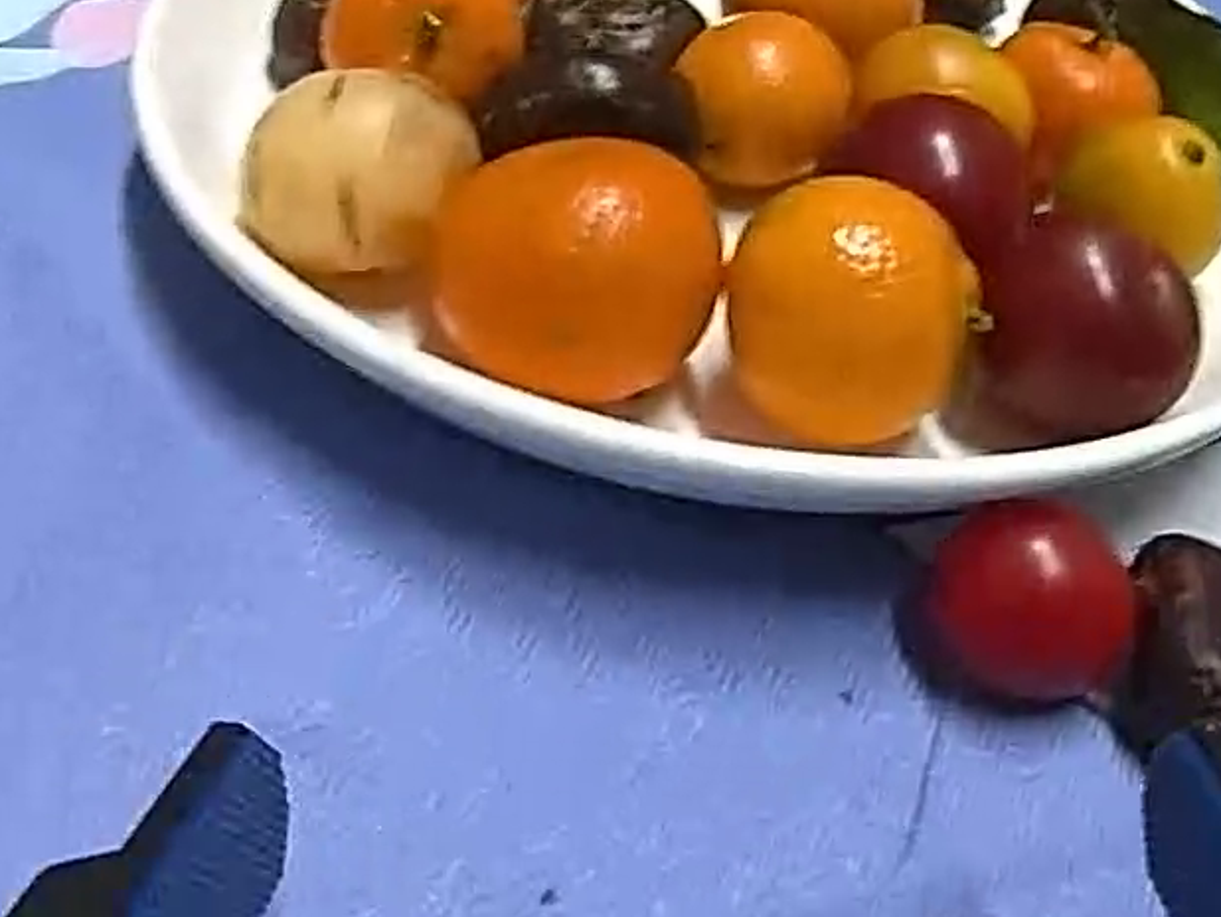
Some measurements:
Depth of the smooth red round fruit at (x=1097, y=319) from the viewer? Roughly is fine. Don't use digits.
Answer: seven inches
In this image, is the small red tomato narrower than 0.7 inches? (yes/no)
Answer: no
